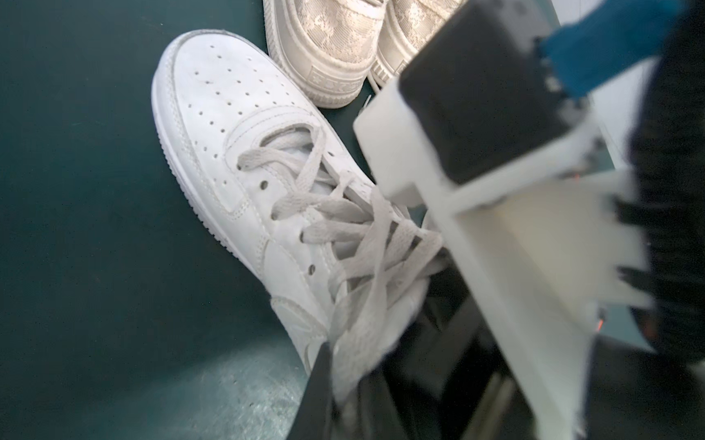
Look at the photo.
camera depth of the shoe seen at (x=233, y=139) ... 14 centimetres
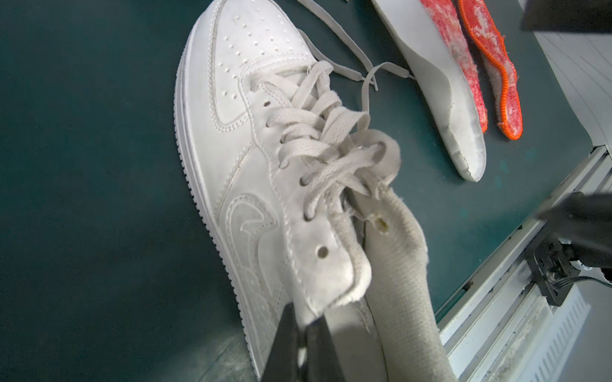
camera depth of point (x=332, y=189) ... 10 centimetres
